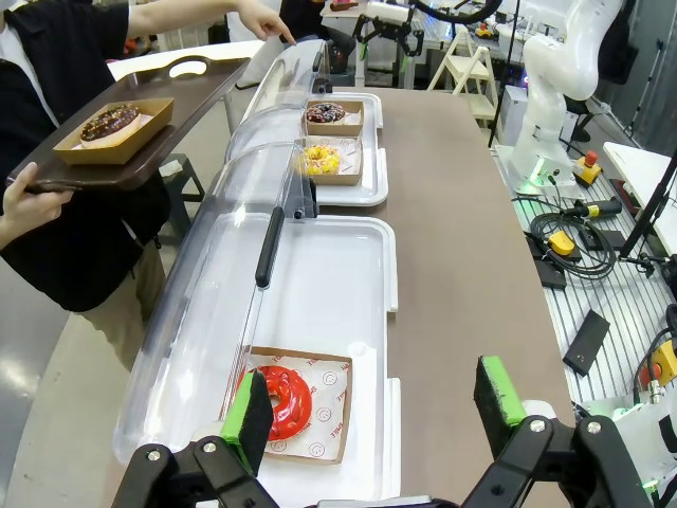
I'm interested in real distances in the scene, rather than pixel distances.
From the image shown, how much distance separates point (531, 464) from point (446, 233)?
58.9 cm

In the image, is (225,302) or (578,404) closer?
(225,302)

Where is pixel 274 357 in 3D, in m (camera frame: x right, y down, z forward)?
(-0.078, 0.121, 0.460)

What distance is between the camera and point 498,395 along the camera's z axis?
0.107 metres

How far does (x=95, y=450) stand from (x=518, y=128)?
274.6 cm

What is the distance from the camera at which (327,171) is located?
2.332ft

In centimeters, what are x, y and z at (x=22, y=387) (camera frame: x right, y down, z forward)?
(-146.7, 59.8, 127.2)

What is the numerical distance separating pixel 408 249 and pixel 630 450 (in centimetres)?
49.9

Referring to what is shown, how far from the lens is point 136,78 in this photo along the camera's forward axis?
0.580 meters

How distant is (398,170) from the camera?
2.478 ft

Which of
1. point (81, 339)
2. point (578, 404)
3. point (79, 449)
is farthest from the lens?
point (81, 339)

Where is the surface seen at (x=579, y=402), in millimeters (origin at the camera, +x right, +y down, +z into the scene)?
(435, 258, 561)

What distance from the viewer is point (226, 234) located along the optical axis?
0.398 m

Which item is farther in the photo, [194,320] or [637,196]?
[637,196]

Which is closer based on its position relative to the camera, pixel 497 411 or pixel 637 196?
pixel 497 411

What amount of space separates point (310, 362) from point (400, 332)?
0.432 ft

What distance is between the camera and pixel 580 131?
8.474 ft

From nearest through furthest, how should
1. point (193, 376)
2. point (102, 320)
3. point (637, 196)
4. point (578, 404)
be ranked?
point (193, 376)
point (578, 404)
point (102, 320)
point (637, 196)

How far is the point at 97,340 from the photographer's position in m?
1.474

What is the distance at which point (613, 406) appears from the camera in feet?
1.744

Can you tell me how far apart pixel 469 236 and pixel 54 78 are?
749mm

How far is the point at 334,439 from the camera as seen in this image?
40.7 cm

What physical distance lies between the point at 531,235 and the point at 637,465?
0.563 meters
